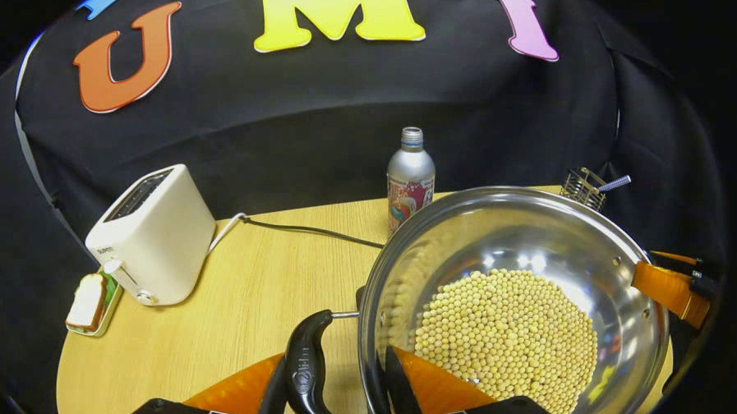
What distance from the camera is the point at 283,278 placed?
0.341 m

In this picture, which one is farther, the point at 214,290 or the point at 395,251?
the point at 214,290

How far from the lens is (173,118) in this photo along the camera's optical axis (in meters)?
0.437

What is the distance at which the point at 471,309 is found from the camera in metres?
0.191

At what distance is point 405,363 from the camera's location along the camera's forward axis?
4.38 inches

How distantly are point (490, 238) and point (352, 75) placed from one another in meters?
0.464

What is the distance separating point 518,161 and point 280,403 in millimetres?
787

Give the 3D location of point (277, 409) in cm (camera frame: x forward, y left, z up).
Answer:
(7.4, 3.8, -9.6)

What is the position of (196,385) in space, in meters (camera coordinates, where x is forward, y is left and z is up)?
(0.181, 0.195, -0.223)

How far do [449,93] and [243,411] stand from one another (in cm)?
65.4

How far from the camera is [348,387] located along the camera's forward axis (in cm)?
20.0

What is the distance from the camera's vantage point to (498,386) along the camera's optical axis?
0.130m

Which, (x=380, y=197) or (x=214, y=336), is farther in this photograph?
(x=380, y=197)

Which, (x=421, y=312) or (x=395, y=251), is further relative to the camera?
(x=421, y=312)

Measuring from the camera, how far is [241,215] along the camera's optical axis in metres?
0.480

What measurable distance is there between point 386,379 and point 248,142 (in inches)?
22.20

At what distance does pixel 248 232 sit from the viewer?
43.7 centimetres
